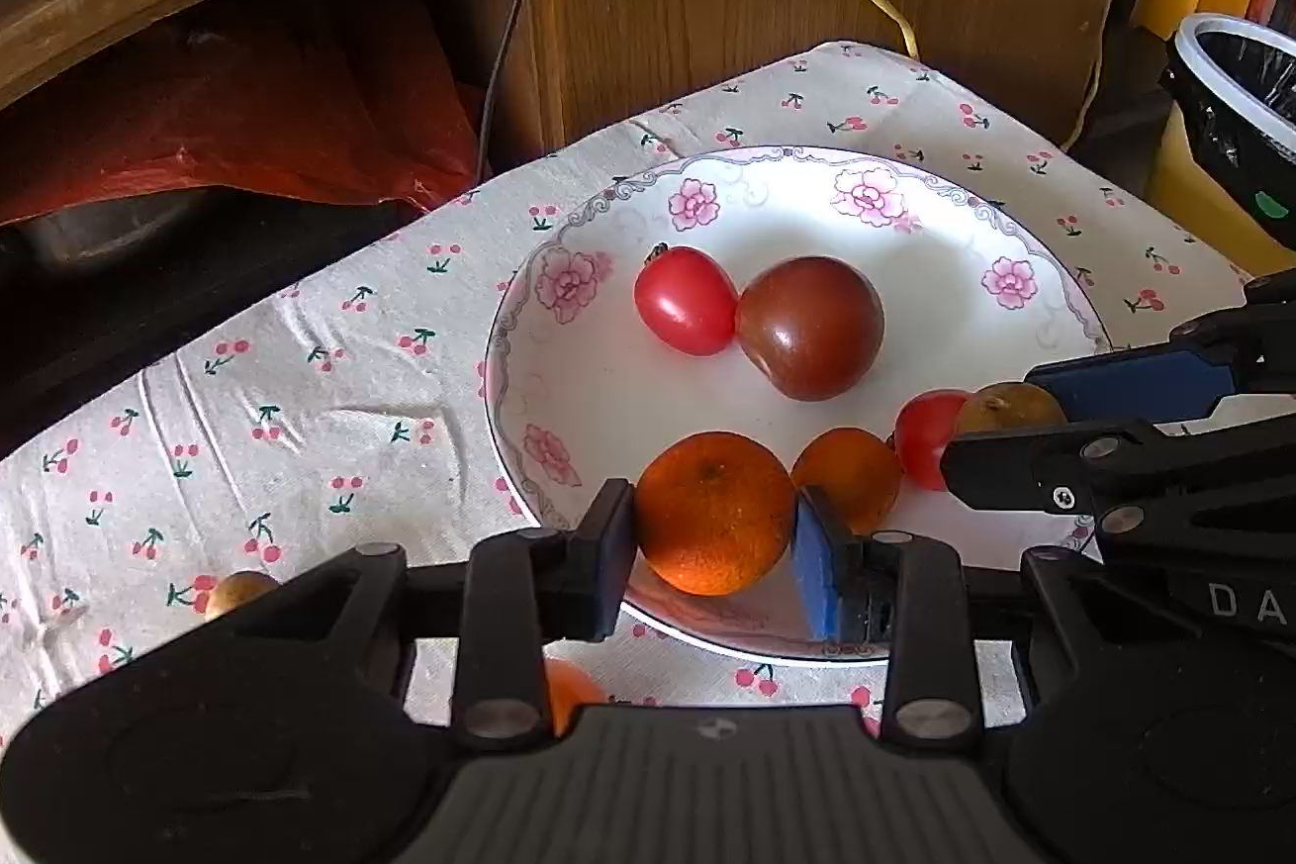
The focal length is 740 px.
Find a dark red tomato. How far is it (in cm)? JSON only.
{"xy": [811, 328], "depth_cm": 19.0}
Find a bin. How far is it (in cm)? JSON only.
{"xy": [1294, 135], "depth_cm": 34.8}
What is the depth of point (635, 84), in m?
0.31
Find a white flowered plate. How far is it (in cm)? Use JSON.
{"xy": [967, 234], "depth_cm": 23.4}
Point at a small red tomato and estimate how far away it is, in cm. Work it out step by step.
Pixel: (683, 298)
Edges: (647, 261), (730, 344)
Apparent size = √((730 − 647)² + (344 − 261)²) = 117 px
Physical size ≈ 3.4 cm
Depth = focal length × physical size / apparent size = 740 × 3.4 / 117 = 21.5 cm
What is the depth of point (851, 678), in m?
0.16
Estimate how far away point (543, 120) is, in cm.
32.3
